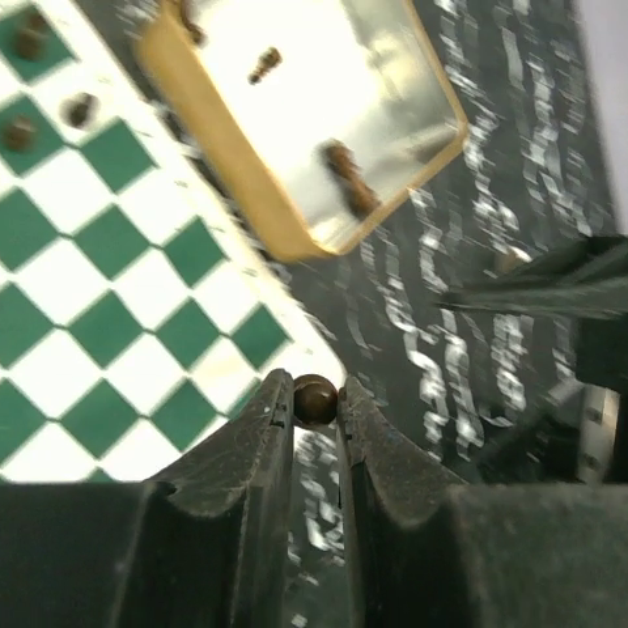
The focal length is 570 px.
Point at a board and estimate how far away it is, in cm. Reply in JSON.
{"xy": [34, 343], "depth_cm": 31.0}
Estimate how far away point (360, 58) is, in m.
0.45
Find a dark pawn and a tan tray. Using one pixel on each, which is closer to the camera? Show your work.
Dark pawn: pixel (315, 393), depth ≈ 15.6 cm
Tan tray: pixel (359, 90), depth ≈ 44.8 cm
Depths: 15.6 < 44.8
Closer to the camera: dark pawn
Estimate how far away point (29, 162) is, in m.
0.31
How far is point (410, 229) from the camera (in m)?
0.48
